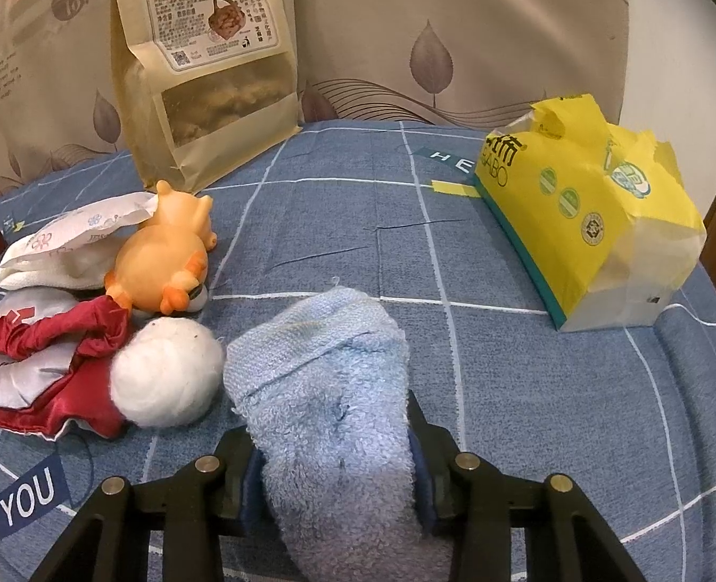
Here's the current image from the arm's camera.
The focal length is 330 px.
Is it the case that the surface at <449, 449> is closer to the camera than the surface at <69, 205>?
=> Yep
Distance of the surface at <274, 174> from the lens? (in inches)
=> 10.1
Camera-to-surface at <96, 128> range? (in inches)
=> 13.0
